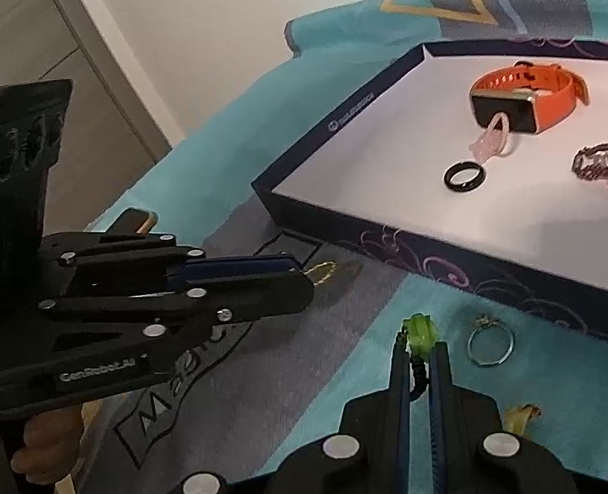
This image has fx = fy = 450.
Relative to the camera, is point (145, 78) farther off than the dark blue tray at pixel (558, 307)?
Yes.
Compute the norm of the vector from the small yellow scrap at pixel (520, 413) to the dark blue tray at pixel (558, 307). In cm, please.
4.0
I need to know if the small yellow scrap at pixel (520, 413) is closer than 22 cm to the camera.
Yes.
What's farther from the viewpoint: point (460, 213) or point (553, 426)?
point (460, 213)
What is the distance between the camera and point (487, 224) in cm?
19.4
